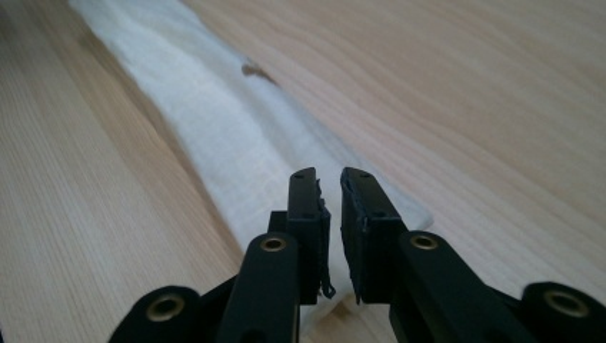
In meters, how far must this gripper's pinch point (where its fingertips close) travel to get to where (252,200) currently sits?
0.049

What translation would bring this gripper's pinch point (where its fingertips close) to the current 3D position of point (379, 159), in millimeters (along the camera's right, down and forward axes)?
(36, -13, 69)

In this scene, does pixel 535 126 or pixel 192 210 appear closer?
pixel 192 210

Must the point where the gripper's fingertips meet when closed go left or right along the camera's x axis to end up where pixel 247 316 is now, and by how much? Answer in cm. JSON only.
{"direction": "left", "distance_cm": 1.7}

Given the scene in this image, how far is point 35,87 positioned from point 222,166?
169mm

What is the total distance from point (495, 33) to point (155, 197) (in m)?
0.266

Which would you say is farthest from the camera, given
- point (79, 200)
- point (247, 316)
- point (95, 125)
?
point (95, 125)

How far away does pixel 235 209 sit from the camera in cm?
15.5

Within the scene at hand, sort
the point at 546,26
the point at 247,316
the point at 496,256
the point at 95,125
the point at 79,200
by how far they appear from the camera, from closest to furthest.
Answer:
the point at 247,316, the point at 496,256, the point at 79,200, the point at 95,125, the point at 546,26

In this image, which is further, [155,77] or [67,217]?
[155,77]

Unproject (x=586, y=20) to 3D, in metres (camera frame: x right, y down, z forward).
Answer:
(0.218, -0.116, 0.238)

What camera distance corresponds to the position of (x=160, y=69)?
0.214m

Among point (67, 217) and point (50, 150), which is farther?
point (50, 150)

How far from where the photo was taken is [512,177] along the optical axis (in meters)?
0.171

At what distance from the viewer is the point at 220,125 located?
185mm

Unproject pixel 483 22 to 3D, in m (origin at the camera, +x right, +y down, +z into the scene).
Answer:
(0.143, -0.118, 0.243)

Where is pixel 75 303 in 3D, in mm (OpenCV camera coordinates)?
(-107, 62, 145)

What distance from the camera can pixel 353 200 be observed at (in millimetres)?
80

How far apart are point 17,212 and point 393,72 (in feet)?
0.805

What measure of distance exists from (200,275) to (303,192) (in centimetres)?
9.3

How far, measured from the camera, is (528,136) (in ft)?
0.608

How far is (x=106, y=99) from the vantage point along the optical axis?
215mm

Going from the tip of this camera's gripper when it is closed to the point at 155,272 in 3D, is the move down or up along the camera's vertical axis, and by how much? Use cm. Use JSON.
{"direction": "down", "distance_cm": 4.3}

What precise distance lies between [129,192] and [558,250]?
225mm

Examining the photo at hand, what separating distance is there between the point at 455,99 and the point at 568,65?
9.0 cm

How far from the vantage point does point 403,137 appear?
18.8 centimetres

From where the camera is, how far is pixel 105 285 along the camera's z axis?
149 mm
